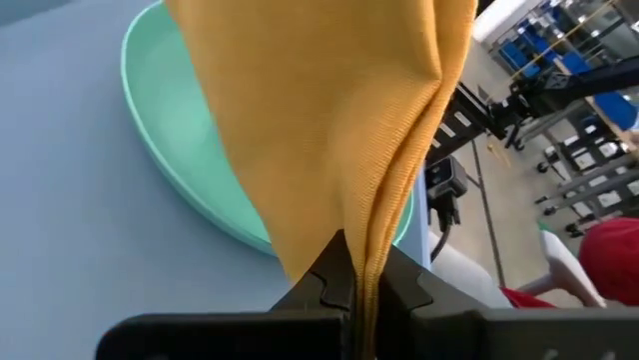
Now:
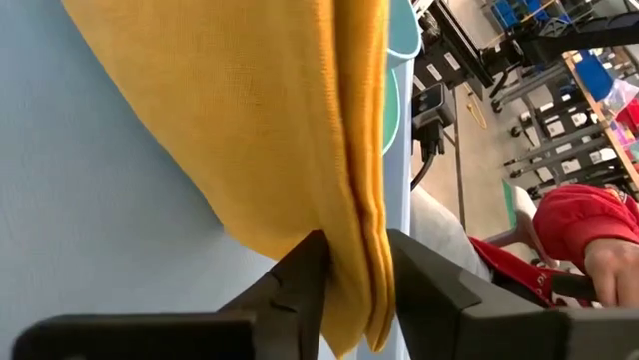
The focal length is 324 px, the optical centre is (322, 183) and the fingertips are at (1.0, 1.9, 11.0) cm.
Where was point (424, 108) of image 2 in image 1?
[438, 181]
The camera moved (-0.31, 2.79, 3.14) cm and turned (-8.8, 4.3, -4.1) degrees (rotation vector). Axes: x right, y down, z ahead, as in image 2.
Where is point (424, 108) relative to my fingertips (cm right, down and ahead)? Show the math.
In image 1: (438, 181)
Lens distortion: small
With the camera's turn undone = (438, 181) rotated by (8.8, -4.3, 4.1) degrees = (414, 139)
Parallax in y = 139 - 108 = 31 px
Pixels from centre = 139 - 183 = -44 px
Depth = (focal length * move down - pixels from centre * move ahead) / parallax = (324 * 2.79 - (-44) * 3.14) / 31 = (903.96 - (-138.16)) / 31 = 1042.12 / 31 = 33.6 cm
Right of the camera = (x - centre x) * depth / focal length = (424 - 322) * 33.6 / 324 = 10.6 cm
Down from the camera = (y - centre y) * depth / focal length = (108 - 183) * 33.6 / 324 = -7.8 cm
From the fingertips = (right, down, depth) - fingertips = (10.6, -7.8, 33.6) - (1.0, 1.9, 11.0) = (9.6, -9.7, 22.6) cm
If I closed now, would that point be between the fingertips? no
